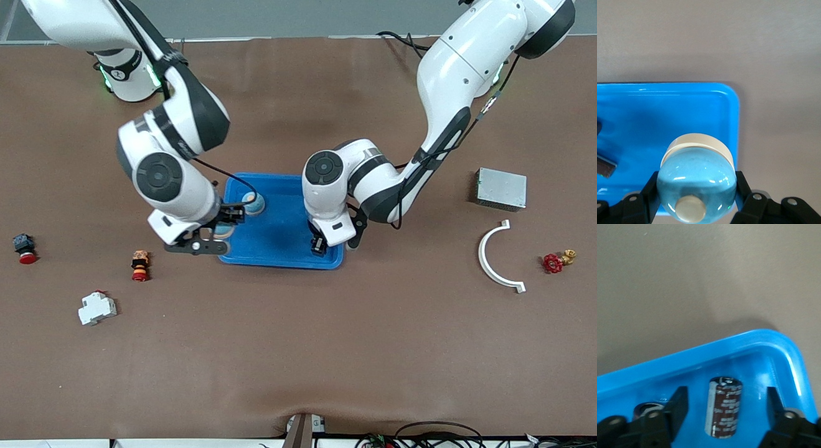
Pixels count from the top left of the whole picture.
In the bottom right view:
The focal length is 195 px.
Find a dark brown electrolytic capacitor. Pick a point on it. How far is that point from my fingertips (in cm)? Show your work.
Where the fingertips would meet: at (726, 403), depth ≈ 16.4 cm
Dark brown electrolytic capacitor: at (726, 406), depth ≈ 16.3 cm
Ahead = object depth − fingertip depth = 16.3 − 16.4 = -0.1 cm
Right of the fingertips ≈ 0.0 cm
Down from the fingertips ≈ 0.2 cm
Distance = √(ahead² + right² + down²) = √((-0.1)² + 0.0² + 0.2²) = 0.2 cm
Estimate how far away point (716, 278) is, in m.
0.18
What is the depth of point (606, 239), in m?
0.18
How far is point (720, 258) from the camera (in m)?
0.18
